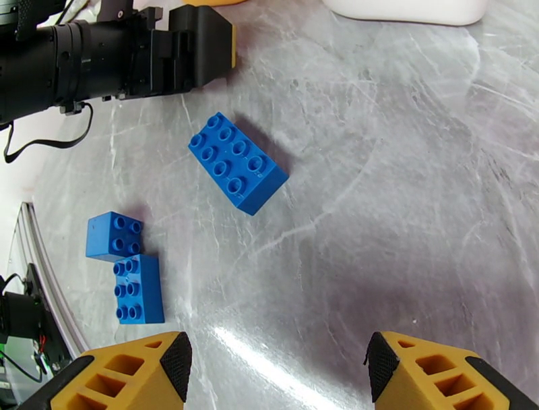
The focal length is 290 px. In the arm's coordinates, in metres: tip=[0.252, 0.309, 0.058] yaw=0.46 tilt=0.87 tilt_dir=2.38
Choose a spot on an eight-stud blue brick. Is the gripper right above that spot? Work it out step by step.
Eight-stud blue brick: at (237, 162)
Spot straight below the gripper: (320, 330)
Error right in the image: about -0.038 m
Error up in the image: about 0.092 m
Image right, in the arm's axes = (cos(yaw), sin(yaw)) = (cos(0.46), sin(0.46)) = (0.896, 0.444)
Image up, in the arm's axes = (-sin(yaw), cos(yaw)) = (-0.444, 0.896)
Move = error right * image right + error up * image up = -0.038 * (0.896, 0.444) + 0.092 * (-0.444, 0.896) = (-0.075, 0.066) m
New position = tip + move = (0.252, 0.309) + (-0.075, 0.066) = (0.177, 0.375) m
Length of the move = sqrt((-0.075)^2 + 0.066^2) = 0.100 m
Lined up (within 0.02 m)? 0.100 >= 0.02, so no
